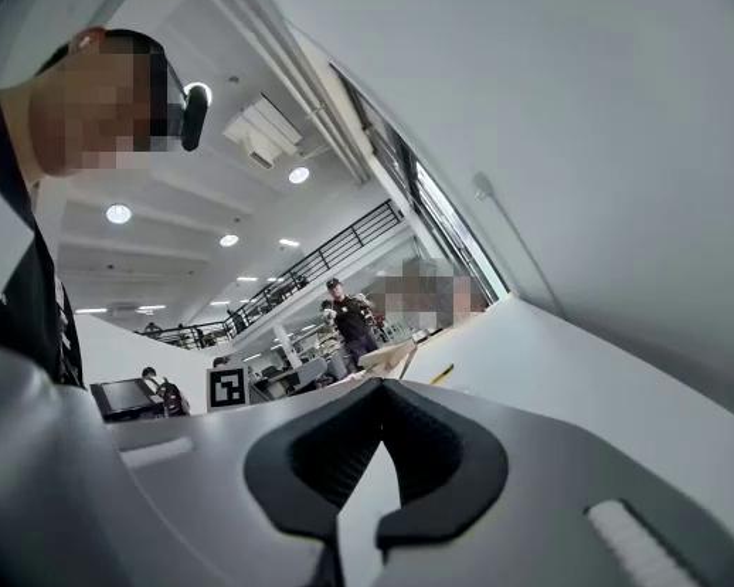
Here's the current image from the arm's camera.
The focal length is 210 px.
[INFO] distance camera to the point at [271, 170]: 5.24 m
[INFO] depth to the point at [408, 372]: 0.92 m
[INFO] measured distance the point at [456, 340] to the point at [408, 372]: 0.27 m
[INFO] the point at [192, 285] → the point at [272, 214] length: 4.02 m
